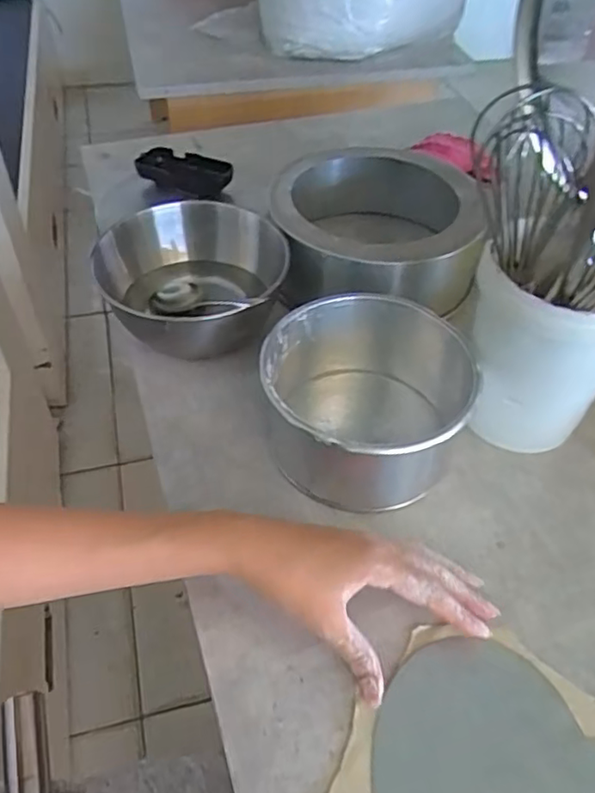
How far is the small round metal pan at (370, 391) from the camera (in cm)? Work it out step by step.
Endpoints: (259, 380), (479, 380)
True size ≈ 16.1 cm
Apparent size = 479 - 259 = 220 px
Focal length ≈ 620 px
Depth = focal length * true size / apparent size = 620 * 16.1 / 220 = 45.4 cm
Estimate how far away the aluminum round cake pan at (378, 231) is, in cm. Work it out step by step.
Endpoints: (272, 221), (485, 221)
True size ≈ 20.8 cm
Apparent size = 485 - 272 = 213 px
Depth = focal length * true size / apparent size = 620 * 20.8 / 213 = 60.5 cm
